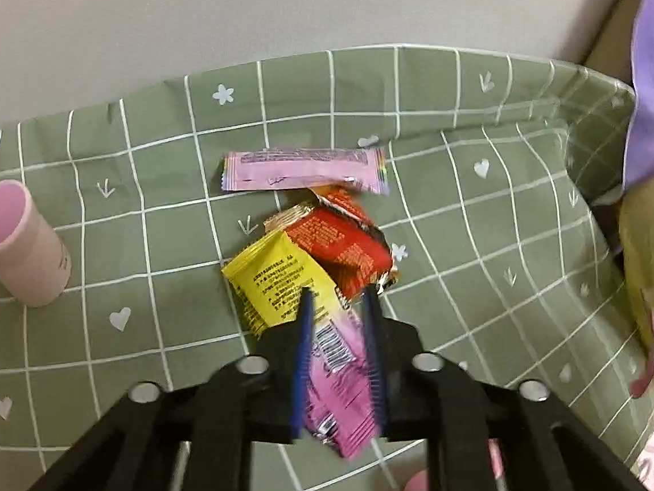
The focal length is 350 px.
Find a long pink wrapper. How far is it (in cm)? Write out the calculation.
Pixel: (304, 170)
Edges: (222, 170), (382, 170)
Span in the image = 382 - 222 = 160 px
Physical span ≈ 11.5 cm
Distance from the camera = focal length * physical span / span in the image = 350 * 11.5 / 160 = 25.2 cm
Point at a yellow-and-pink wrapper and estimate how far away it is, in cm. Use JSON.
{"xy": [282, 284], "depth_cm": 18.5}
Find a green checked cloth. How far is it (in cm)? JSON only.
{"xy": [481, 250], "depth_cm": 27.0}
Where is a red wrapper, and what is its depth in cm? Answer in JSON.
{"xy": [347, 250], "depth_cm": 20.7}
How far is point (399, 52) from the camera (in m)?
0.224
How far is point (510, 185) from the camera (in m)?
0.268
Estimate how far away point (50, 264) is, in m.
0.155
